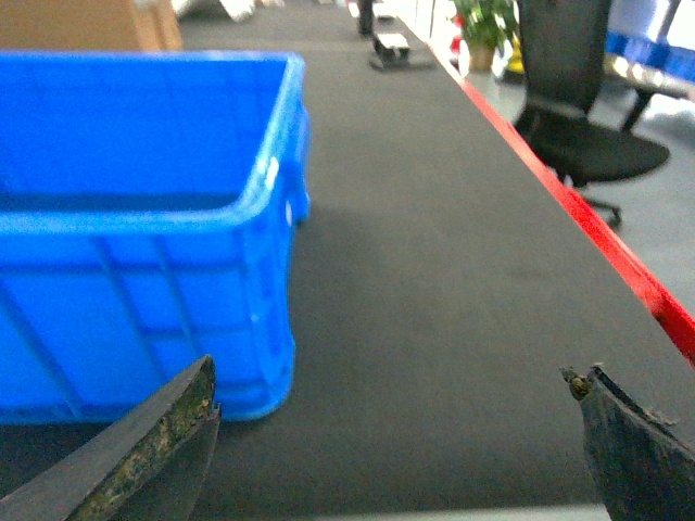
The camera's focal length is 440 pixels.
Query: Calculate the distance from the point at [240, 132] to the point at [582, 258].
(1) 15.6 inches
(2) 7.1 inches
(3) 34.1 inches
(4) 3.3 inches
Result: (1) 15.6 inches
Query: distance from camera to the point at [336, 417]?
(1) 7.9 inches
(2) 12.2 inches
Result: (2) 12.2 inches
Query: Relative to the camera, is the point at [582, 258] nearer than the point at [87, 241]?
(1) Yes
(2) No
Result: (2) No
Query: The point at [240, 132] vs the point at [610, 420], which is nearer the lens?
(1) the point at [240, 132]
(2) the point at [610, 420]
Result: (2) the point at [610, 420]
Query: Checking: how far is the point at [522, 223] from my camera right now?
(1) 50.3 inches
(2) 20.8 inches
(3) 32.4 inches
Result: (2) 20.8 inches
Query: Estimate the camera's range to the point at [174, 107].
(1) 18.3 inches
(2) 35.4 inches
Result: (1) 18.3 inches
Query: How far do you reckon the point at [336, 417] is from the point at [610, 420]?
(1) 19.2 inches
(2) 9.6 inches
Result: (2) 9.6 inches
